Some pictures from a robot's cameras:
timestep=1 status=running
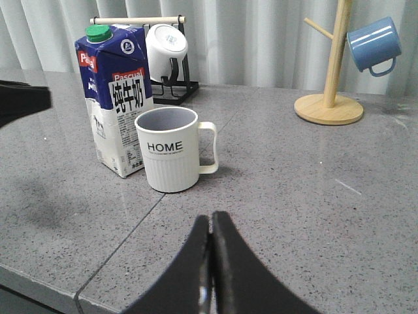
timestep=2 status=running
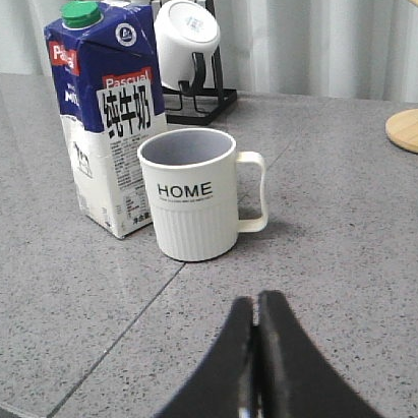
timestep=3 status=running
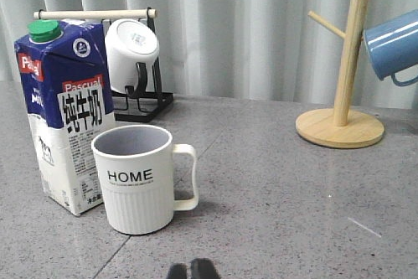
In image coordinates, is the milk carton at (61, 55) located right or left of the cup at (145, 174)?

left

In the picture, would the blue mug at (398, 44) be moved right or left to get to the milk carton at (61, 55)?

left

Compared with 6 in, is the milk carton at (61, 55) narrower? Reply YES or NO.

YES

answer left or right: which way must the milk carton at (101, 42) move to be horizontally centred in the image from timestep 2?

right

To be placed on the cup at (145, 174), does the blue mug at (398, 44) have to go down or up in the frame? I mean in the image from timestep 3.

down

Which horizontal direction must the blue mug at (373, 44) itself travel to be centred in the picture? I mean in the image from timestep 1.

left

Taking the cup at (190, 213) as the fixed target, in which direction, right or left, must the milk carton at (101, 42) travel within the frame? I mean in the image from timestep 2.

right

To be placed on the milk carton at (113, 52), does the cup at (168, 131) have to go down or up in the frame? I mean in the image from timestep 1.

up

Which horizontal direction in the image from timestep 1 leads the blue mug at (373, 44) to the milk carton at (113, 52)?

left

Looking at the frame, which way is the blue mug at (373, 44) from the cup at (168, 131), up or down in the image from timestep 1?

up

